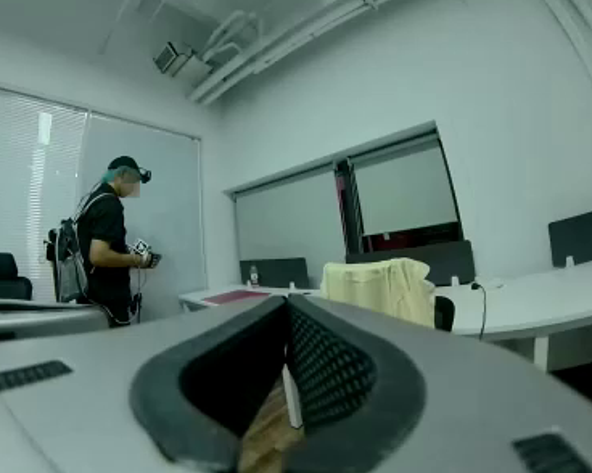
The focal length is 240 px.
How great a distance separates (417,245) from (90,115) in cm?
284.4

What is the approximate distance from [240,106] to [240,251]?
1611mm

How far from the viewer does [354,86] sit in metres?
1.60

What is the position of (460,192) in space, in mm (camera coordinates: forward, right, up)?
(1274, 979, 222)

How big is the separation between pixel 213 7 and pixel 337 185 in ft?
7.42

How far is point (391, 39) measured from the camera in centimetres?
136.9

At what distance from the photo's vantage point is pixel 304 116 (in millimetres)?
1895

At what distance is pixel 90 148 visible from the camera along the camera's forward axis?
5.170 ft

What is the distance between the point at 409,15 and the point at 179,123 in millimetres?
2362

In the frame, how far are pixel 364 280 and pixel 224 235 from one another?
2.09 metres

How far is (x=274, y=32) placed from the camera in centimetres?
149.0

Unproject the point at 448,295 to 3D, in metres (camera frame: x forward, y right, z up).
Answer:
(1.166, 0.773, -0.329)

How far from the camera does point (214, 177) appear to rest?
2516 millimetres

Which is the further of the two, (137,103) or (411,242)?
(137,103)

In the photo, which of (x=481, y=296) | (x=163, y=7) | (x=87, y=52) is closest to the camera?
(x=481, y=296)

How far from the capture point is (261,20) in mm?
1532

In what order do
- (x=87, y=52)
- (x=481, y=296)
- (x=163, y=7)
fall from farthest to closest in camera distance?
(x=163, y=7)
(x=87, y=52)
(x=481, y=296)

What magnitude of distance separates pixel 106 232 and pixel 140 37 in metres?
2.18

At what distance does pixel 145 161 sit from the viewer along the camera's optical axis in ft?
6.44

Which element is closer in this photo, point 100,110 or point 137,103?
point 100,110

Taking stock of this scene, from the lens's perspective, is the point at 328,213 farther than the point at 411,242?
Yes

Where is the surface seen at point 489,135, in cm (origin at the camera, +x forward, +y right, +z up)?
(112.5, 115.0, 52.9)

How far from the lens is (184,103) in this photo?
221.7cm
